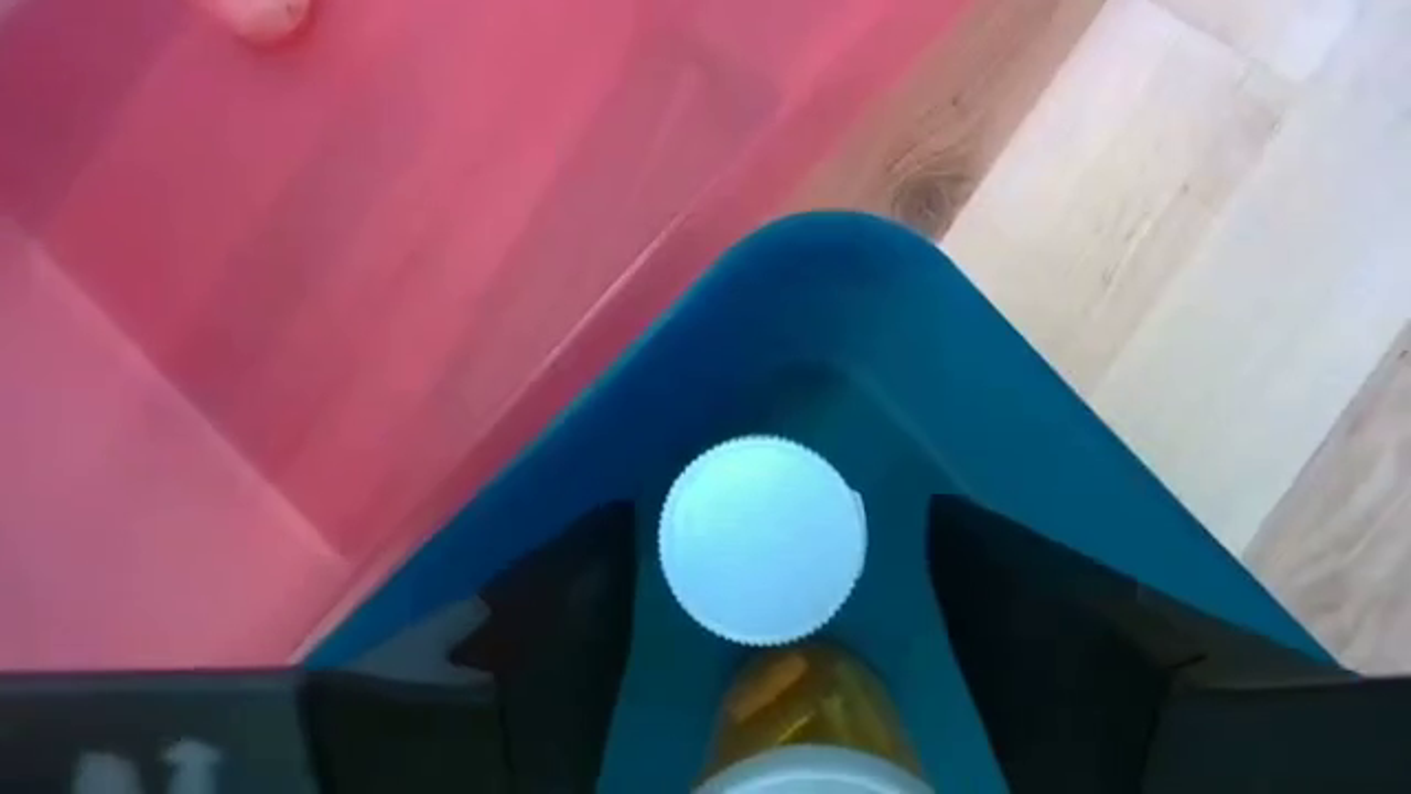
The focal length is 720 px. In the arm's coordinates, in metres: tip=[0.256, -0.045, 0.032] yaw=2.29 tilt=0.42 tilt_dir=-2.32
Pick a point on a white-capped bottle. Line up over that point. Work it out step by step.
White-capped bottle: at (761, 541)
Going straight down, the gripper lands at: (777, 528)
Error right in the picture: about -0.003 m
Error up in the picture: about 0.001 m
Picture right, in the arm's axes = (cos(yaw), sin(yaw)) = (cos(2.29), sin(2.29)) = (-0.659, 0.752)
Picture up, in the arm's axes = (-sin(yaw), cos(yaw)) = (-0.752, -0.659)
Move = error right * picture right + error up * picture up = -0.003 * (-0.659, 0.752) + 0.001 * (-0.752, -0.659) = (0.001, -0.003) m
Target = tip + move = (0.256, -0.045) + (0.001, -0.003) = (0.257, -0.048) m
Length of the move = sqrt(0.001^2 + (-0.003)^2) = 0.003 m
Lined up to begin with (within 0.02 m)? 0.003 < 0.02, so yes
